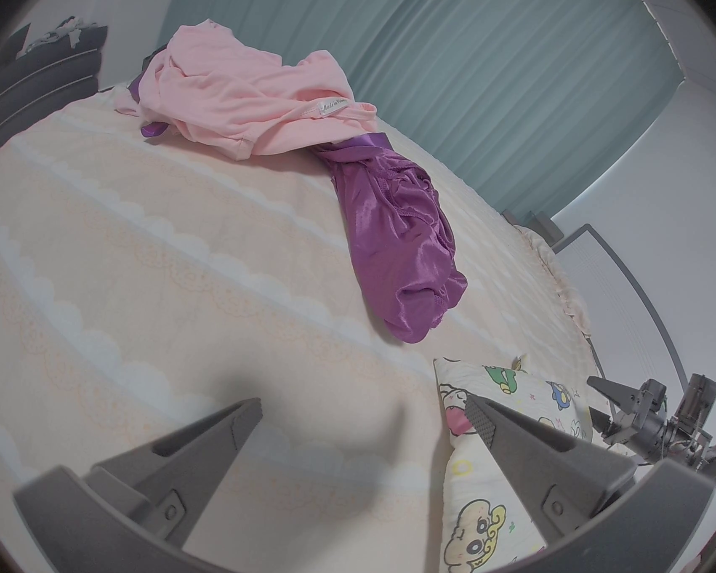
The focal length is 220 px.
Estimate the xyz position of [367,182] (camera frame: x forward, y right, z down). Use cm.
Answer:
(21.0, 0.9, -10.5)

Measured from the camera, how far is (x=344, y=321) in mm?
142

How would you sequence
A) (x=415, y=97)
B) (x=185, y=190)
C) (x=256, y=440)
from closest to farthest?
(x=256, y=440)
(x=185, y=190)
(x=415, y=97)

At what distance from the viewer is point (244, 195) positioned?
0.530 ft

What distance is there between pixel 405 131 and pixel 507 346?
1.393m

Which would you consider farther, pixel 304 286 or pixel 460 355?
pixel 460 355

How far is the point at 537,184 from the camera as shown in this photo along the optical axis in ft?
4.053

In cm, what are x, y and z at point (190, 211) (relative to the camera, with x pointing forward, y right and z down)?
(12.6, -11.6, -5.3)

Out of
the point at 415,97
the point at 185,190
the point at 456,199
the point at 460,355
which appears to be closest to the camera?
the point at 185,190

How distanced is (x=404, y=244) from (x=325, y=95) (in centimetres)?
19.9

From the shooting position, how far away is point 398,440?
0.110 metres

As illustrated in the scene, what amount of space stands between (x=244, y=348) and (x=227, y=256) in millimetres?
61

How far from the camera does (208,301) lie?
0.103m

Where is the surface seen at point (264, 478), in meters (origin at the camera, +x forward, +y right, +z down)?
(0.069, -0.041, 0.082)

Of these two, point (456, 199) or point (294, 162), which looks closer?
point (294, 162)

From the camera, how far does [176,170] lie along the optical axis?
138 mm

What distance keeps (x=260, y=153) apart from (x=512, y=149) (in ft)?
5.405

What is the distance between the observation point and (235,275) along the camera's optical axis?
11.9 cm

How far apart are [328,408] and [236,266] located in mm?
98

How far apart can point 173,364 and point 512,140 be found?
1771 mm

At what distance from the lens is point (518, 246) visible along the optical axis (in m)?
0.829

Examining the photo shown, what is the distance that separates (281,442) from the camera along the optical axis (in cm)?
8.3

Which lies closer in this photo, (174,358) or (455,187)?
(174,358)
